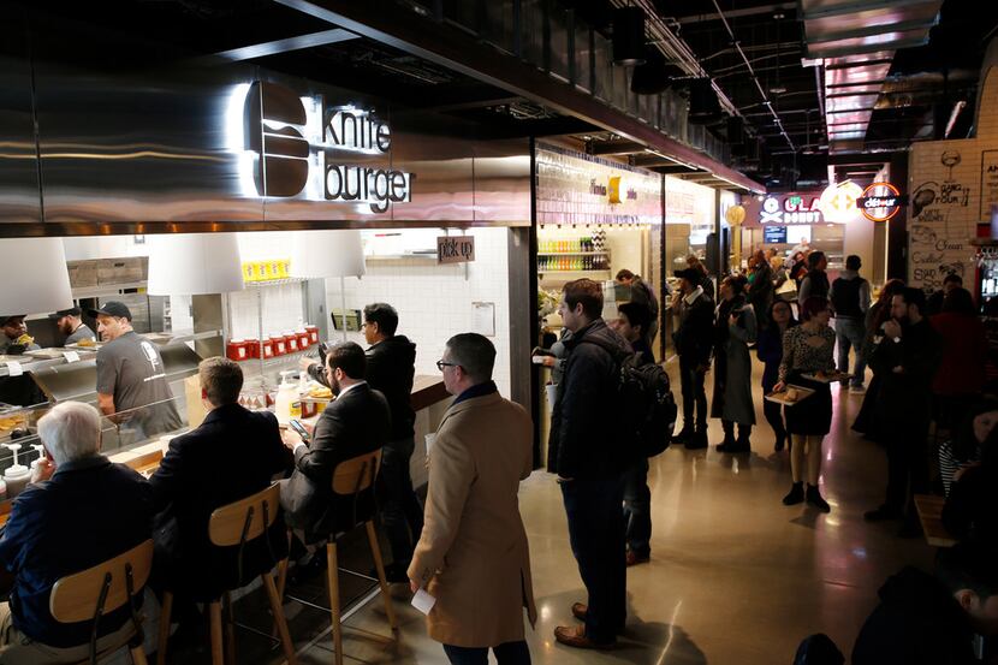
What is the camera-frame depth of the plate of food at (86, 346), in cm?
748.0
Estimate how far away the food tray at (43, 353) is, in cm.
694.5
